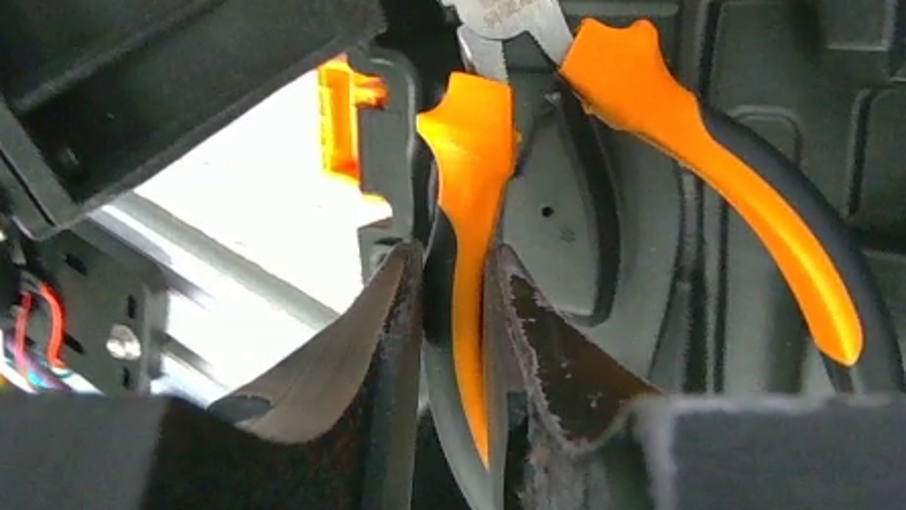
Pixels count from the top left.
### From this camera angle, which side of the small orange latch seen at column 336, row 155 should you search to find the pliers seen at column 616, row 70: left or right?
Right

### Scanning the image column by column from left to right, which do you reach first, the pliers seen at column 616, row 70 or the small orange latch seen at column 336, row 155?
The small orange latch

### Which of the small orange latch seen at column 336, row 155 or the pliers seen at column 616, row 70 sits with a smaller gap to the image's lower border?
The small orange latch

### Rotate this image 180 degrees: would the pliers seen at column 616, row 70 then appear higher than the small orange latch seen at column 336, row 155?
No

